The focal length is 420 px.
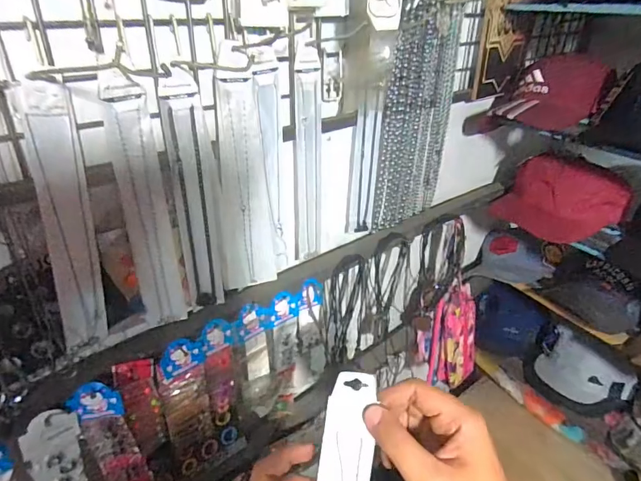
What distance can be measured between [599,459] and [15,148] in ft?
4.268

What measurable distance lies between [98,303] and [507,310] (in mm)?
907

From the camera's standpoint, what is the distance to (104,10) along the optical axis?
348mm

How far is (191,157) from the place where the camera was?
43.0 cm

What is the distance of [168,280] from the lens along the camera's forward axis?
46.5cm

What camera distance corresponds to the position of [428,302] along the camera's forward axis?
81.5 cm

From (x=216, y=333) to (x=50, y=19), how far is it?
342 mm

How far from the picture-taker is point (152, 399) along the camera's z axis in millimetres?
474

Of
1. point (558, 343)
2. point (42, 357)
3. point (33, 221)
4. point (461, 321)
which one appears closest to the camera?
point (33, 221)

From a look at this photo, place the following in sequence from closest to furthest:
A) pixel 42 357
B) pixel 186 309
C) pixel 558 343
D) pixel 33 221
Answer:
pixel 33 221 < pixel 42 357 < pixel 186 309 < pixel 558 343

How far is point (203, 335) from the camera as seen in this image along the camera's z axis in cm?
49.2

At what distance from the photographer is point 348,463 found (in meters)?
0.326

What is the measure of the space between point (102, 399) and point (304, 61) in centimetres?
41.9

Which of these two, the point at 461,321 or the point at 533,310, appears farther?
the point at 533,310

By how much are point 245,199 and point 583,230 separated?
612mm

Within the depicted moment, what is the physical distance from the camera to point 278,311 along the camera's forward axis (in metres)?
0.560

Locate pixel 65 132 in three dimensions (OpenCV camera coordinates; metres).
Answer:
(-0.211, -0.090, 0.351)

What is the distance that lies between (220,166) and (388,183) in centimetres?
30.1

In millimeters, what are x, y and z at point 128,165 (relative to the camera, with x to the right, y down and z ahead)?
(-179, -70, 392)

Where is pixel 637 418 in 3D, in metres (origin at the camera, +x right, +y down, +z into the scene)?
(0.599, 0.336, 0.798)

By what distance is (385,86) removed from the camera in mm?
568

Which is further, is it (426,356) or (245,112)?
(426,356)

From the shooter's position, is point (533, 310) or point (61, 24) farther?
point (533, 310)
